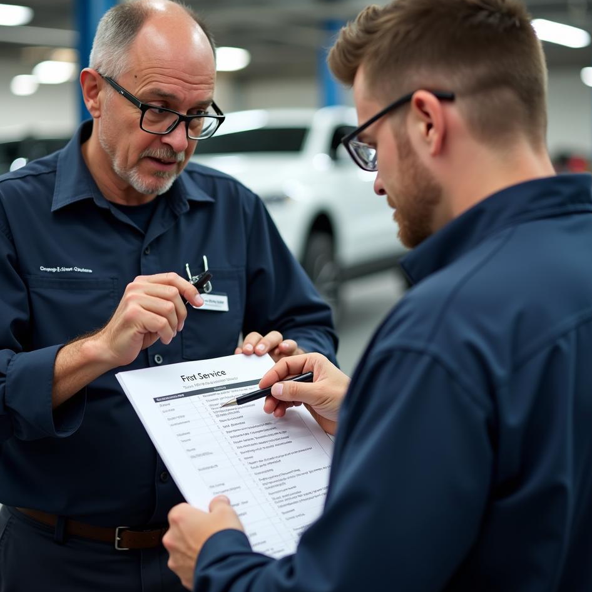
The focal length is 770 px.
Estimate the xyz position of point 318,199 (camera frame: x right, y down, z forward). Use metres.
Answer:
(0.18, -0.74, 5.93)

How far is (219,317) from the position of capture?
5.96ft

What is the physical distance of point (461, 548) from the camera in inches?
34.4

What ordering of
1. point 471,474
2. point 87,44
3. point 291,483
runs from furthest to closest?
1. point 87,44
2. point 291,483
3. point 471,474

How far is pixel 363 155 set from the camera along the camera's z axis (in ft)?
4.14

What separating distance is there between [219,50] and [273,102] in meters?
9.09

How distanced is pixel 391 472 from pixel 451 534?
0.10m

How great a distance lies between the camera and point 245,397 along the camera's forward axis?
1.44m

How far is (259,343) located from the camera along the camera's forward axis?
164 cm

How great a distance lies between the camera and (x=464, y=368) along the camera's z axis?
33.2 inches

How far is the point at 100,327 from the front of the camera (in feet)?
5.47

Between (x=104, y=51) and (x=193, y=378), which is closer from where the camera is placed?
(x=193, y=378)

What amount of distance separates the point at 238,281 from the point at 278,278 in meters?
0.15

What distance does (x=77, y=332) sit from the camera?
1650mm

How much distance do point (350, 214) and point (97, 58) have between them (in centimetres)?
481

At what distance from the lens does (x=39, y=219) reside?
1660 millimetres

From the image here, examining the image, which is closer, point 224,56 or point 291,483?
point 291,483

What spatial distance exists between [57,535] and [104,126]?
0.89m

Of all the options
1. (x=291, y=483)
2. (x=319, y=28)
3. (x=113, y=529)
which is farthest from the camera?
(x=319, y=28)

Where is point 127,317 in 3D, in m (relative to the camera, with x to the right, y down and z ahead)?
(-0.30, 0.04, 1.39)

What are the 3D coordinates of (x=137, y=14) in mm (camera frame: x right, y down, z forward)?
(-347, -619, 1694)

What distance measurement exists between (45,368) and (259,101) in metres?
28.5

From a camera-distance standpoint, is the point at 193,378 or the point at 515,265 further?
the point at 193,378
